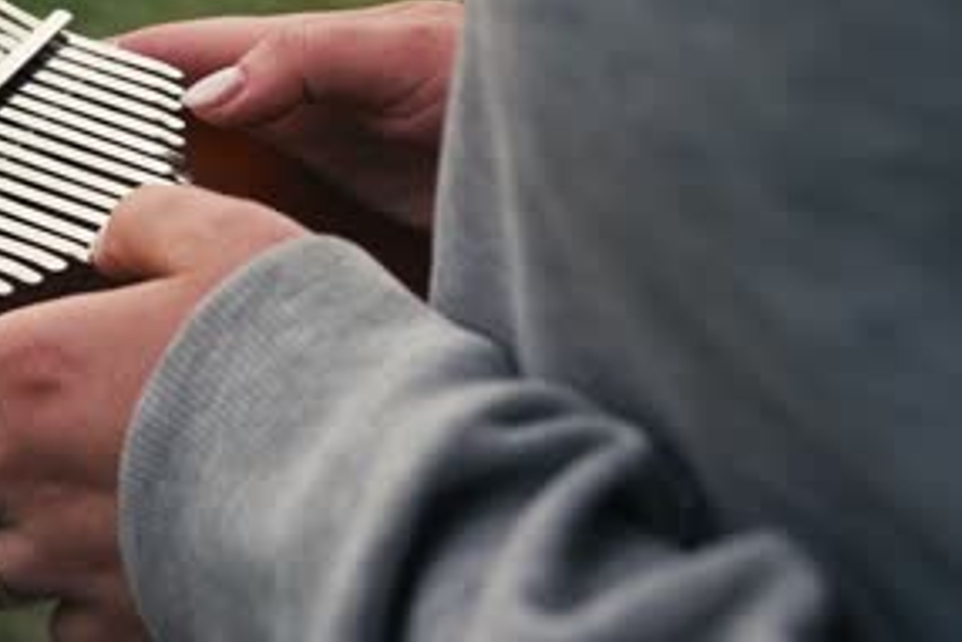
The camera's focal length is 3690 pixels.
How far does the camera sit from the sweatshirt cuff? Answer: 30.4 inches
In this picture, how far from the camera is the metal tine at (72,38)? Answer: 39.9 inches
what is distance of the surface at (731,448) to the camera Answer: 28.1 inches
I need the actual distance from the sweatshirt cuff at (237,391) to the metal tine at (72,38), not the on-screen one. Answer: 10.2 inches
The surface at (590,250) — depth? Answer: 28.4 inches
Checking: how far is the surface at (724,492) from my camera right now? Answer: 28.3 inches
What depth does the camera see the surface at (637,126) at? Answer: 27.9 inches
